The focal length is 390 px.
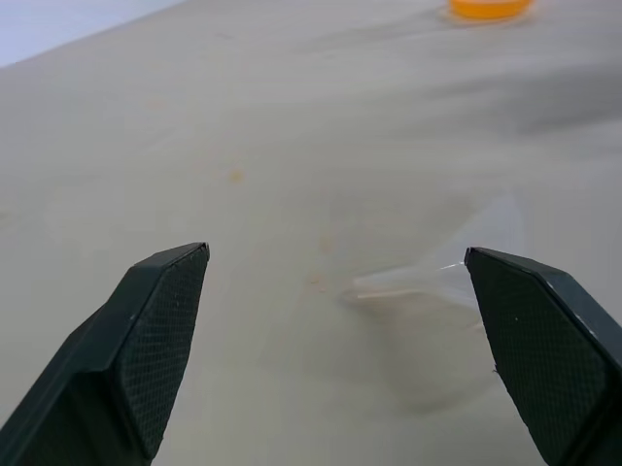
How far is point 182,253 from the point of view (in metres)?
0.085

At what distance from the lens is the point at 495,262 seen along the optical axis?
8.8 centimetres

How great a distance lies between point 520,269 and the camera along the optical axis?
0.256ft

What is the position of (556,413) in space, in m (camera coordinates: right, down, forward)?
(0.043, 0.031, 0.066)

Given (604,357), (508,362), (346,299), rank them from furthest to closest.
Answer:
1. (346,299)
2. (508,362)
3. (604,357)

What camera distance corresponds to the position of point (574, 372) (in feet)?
0.205

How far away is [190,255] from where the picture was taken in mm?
88

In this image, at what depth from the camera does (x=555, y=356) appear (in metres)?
0.066

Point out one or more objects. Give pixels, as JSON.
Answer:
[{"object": "funnel", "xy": [458, 267]}]

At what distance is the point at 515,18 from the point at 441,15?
0.071 m

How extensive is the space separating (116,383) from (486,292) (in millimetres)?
81

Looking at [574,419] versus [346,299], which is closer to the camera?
[574,419]

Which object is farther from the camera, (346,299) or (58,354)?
(346,299)

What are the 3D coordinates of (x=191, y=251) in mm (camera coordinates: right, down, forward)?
(-28, 4, 90)

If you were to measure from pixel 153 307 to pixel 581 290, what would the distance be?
7.7 cm

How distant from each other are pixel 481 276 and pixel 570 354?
0.033 metres

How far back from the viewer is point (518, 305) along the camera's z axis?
0.078m

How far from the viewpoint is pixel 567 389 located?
0.064m
